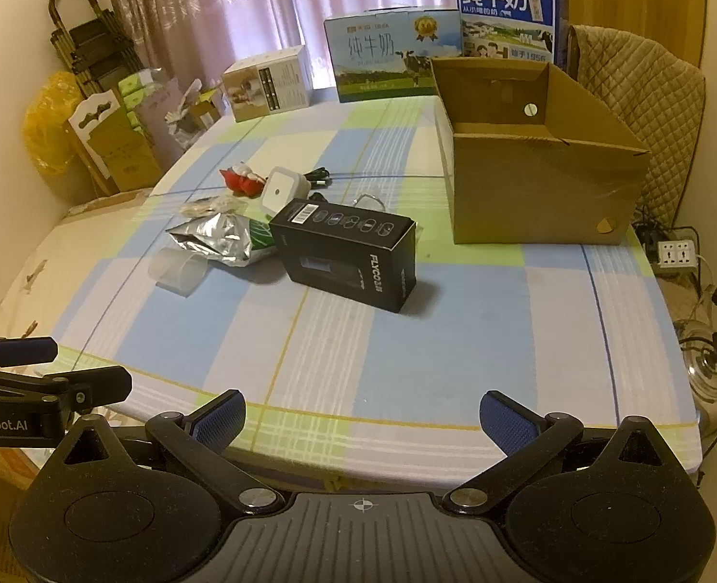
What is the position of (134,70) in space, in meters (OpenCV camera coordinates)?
(-1.271, -1.271, 1.463)

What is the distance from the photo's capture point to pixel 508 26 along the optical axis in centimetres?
52.9

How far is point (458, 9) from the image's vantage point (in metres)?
0.531

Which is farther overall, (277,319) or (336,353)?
(277,319)

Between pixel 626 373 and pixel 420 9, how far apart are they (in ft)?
2.321

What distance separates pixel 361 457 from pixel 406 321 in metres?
0.128

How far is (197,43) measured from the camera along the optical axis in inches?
54.19

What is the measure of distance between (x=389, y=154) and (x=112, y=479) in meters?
0.550

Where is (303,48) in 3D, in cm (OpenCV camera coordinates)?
(-12.6, -55.6, 68.4)

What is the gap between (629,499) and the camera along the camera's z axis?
4.4 centimetres

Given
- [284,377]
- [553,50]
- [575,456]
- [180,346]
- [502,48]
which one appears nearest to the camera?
[575,456]

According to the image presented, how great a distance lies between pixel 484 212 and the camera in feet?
1.117

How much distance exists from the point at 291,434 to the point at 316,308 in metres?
0.126

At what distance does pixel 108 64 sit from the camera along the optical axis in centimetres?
128.6

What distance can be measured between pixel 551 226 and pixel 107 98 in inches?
71.66

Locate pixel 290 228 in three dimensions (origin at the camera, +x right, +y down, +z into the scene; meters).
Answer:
(-0.060, -0.056, 0.313)

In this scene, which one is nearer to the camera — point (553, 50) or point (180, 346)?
point (180, 346)

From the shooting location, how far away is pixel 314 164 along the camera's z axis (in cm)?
54.7

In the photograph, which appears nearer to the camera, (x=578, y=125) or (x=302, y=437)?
(x=302, y=437)

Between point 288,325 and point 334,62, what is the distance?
0.591m

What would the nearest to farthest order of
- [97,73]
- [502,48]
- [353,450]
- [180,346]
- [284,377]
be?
[353,450], [284,377], [180,346], [502,48], [97,73]

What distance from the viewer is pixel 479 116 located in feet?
1.837

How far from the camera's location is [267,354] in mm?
321
